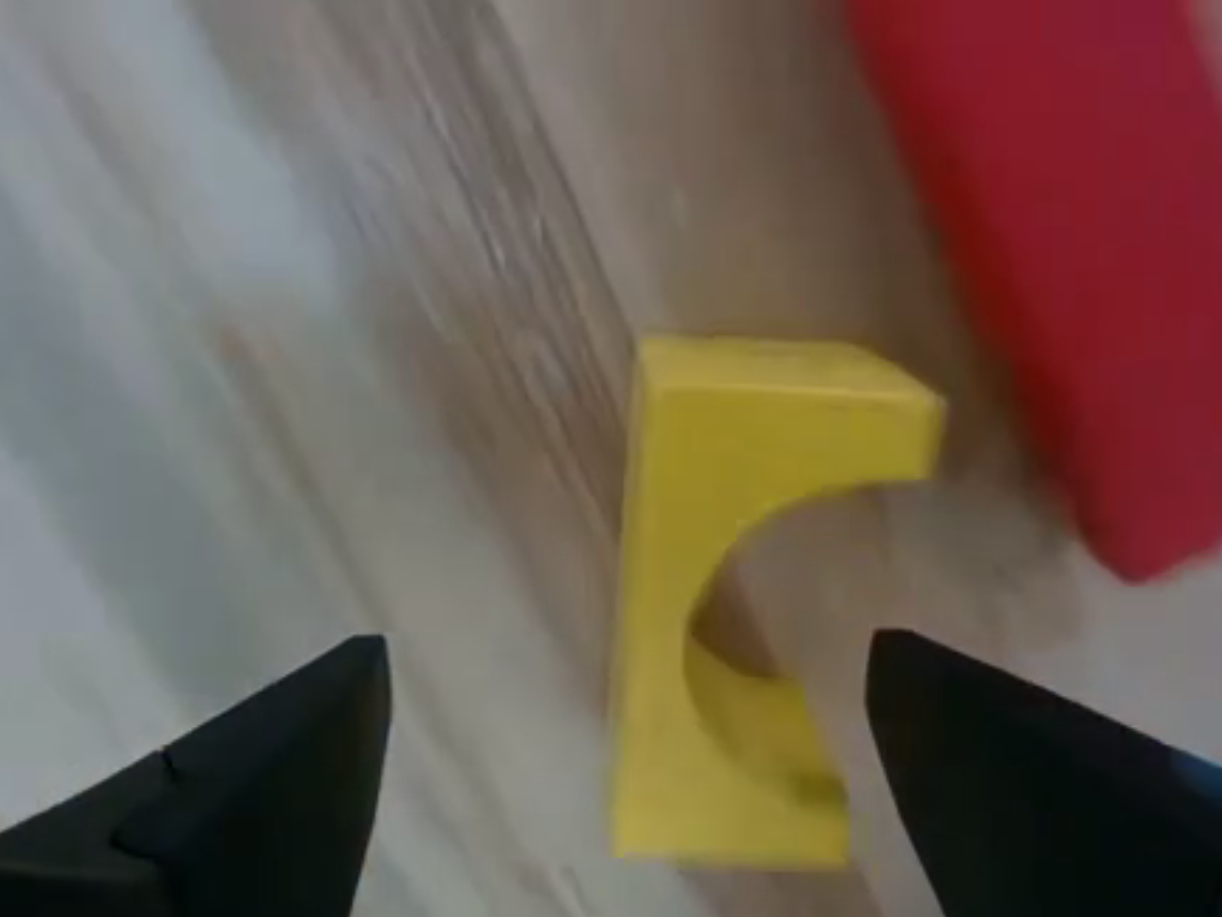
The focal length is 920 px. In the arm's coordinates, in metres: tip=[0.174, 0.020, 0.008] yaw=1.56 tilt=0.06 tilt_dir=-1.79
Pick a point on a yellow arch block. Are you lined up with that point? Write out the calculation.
Yellow arch block: pixel (661, 588)
Going straight down, the gripper lands at: (626, 677)
Error right in the image ≈ 0.004 m
Error up in the image ≈ 0.015 m
Image right, in the arm's axes = (cos(yaw), sin(yaw)) = (cos(1.56), sin(1.56)) = (0.011, 1.000)
Image up, in the arm's axes = (-sin(yaw), cos(yaw)) = (-1.000, 0.011)
Move = error right · image right + error up · image up = 0.004 · (0.011, 1.000) + 0.015 · (-1.000, 0.011) = (-0.015, 0.004) m
Target = tip + move = (0.174, 0.020) + (-0.015, 0.004) = (0.159, 0.024) m
Length of the move = √((-0.015)² + 0.004²) = 0.016 m
Lined up (within 0.02 m)? 0.016 < 0.02, so yes
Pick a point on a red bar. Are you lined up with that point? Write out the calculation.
Red bar: pixel (1099, 269)
Going straight down, the gripper lands at: (626, 677)
Error right in the image ≈ 0.051 m
Error up in the image ≈ 0.048 m
Image right, in the arm's axes = (cos(yaw), sin(yaw)) = (cos(1.56), sin(1.56)) = (0.011, 1.000)
Image up, in the arm's axes = (-sin(yaw), cos(yaw)) = (-1.000, 0.011)
Move = error right · image right + error up · image up = 0.051 · (0.011, 1.000) + 0.048 · (-1.000, 0.011) = (-0.047, 0.052) m
Target = tip + move = (0.174, 0.020) + (-0.047, 0.052) = (0.127, 0.072) m
Length of the move = √((-0.047)² + 0.052²) = 0.070 m
Lined up (within 0.02 m)? 0.070 ≥ 0.02, so no
